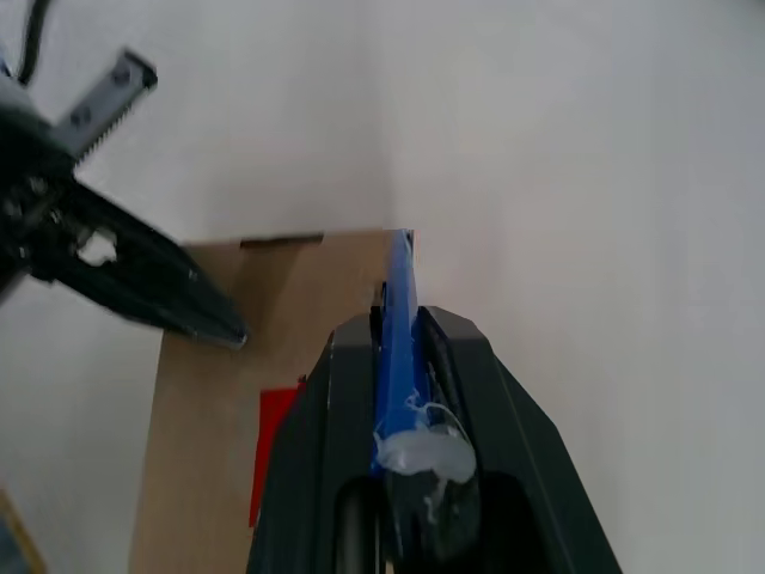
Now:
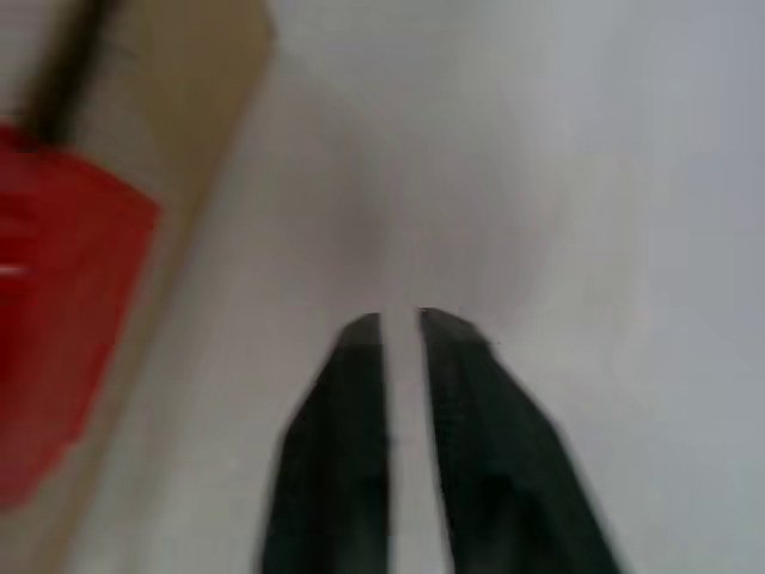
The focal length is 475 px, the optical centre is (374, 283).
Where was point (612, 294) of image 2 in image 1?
[670, 381]
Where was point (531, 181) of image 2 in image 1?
[600, 325]
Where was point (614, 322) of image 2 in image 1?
[677, 397]
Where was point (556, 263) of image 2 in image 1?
[631, 370]
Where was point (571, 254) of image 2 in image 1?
[638, 362]
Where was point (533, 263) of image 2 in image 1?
[617, 373]
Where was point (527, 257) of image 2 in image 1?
[613, 370]
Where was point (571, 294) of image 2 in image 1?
[646, 386]
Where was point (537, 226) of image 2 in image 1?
[612, 350]
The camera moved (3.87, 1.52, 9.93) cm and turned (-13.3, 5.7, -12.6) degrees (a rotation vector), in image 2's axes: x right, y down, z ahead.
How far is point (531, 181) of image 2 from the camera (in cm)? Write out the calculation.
Same point in image 1: (600, 325)
Lens distortion: small
Corrected for the turn = (600, 325) rotated by (13.3, -5.7, 12.6) degrees = (542, 257)
Shift in y = 257 - 181 = 76 px
Pixels from centre = 257 - 283 = -26 px
Depth = (focal length · move down - pixels from centre · move ahead) / shift = (475 · 1.52 - (-26) · 9.93) / 76 = (722 - (-258.18)) / 76 = 980.18 / 76 = 12.9 cm
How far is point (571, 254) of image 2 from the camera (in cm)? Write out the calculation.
Same point in image 1: (638, 362)
Lens distortion: small
Corrected for the turn = (638, 362) rotated by (13.3, -5.7, 12.6) degrees = (564, 298)
Shift in y = 298 - 254 = 44 px
Pixels from centre = 298 - 283 = 15 px
Depth = (focal length · move down - pixels from centre · move ahead) / shift = (475 · 1.52 - 15 · 9.93) / 44 = (722 - 148.95) / 44 = 573.05 / 44 = 13.0 cm
